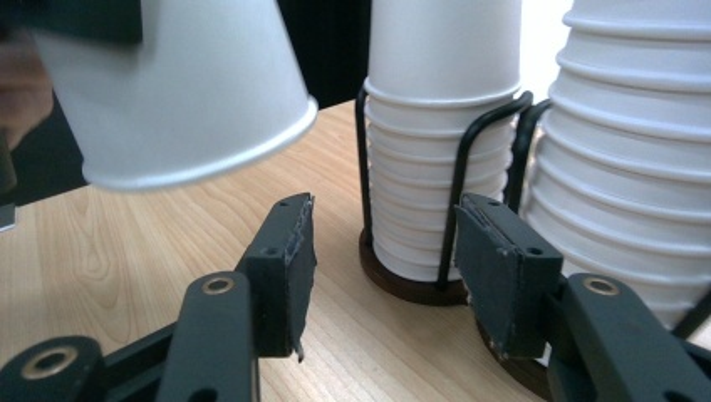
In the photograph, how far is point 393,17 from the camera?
171 mm

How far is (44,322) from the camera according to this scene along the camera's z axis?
0.812 ft

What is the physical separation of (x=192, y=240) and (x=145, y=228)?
0.181ft

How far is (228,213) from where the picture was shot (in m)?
0.343

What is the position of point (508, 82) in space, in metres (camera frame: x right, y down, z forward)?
(0.075, -0.058, 0.177)

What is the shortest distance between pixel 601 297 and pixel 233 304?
64 mm

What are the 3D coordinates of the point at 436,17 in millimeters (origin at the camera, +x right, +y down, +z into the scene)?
(36, -81, 160)

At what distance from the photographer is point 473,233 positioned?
9.1 cm

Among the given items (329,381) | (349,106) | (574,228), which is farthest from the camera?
(349,106)

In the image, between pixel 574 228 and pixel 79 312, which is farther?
pixel 79 312

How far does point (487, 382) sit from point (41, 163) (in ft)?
3.813

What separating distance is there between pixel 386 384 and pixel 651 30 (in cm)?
18.9

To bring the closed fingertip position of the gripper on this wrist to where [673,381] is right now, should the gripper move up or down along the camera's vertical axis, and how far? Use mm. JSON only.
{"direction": "down", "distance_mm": 17}

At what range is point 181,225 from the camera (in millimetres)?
333

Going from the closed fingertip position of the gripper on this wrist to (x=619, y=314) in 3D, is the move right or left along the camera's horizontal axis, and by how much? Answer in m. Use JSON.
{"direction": "right", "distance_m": 0.035}

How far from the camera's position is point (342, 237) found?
305mm

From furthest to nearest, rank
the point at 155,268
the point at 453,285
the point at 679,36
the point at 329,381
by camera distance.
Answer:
1. the point at 155,268
2. the point at 453,285
3. the point at 329,381
4. the point at 679,36

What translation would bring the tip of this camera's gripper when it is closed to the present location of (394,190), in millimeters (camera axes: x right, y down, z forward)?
(15, -13, 101)

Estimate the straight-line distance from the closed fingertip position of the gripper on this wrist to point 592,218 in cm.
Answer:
8.9

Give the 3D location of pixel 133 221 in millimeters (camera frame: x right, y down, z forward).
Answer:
(-209, 20, 343)

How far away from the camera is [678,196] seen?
0.120 metres

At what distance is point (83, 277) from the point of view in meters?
0.283

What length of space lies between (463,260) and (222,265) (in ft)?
0.754

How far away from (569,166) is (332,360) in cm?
15.9

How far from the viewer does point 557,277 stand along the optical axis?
0.233 ft

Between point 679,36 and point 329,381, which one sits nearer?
point 679,36

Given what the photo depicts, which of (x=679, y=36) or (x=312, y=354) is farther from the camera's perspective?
(x=312, y=354)
